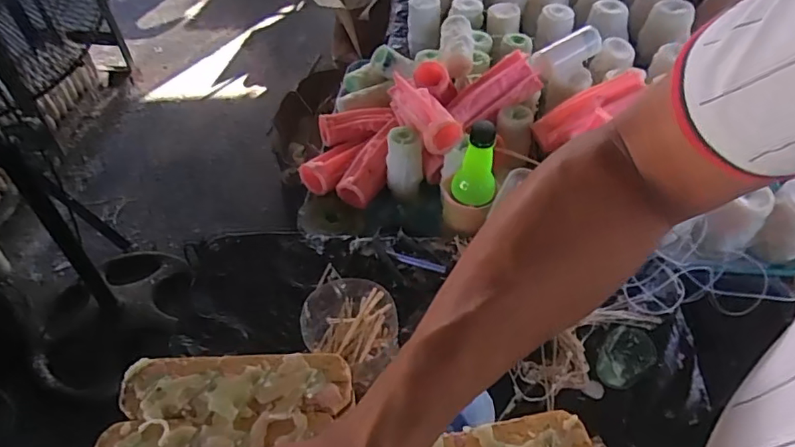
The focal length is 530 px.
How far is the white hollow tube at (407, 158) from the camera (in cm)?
79.3
